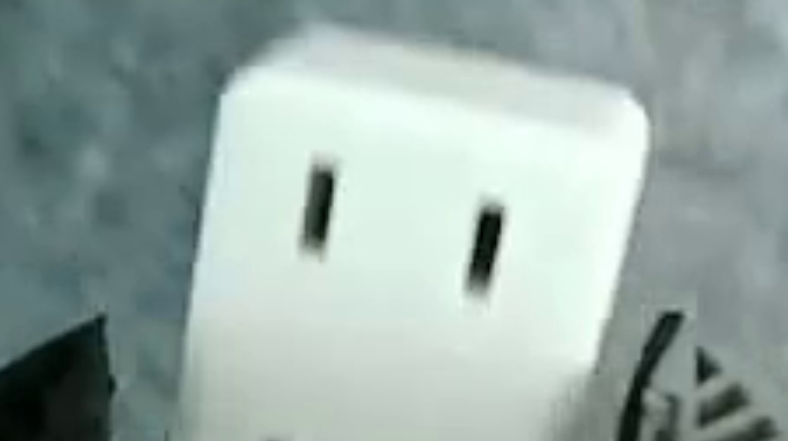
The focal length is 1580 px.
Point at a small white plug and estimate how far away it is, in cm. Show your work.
Position in the image: (422, 204)
Opposite edges: (184, 356), (562, 431)
Apparent size = √((562 − 184)² + (431 − 356)²) = 385 px
Real size ≈ 2.8 cm
Distance from the camera = focal length × real size / apparent size = 1580 × 2.8 / 385 = 11.5 cm
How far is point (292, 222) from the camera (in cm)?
11.4
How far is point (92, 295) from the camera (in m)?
0.137
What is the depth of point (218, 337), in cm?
11.8
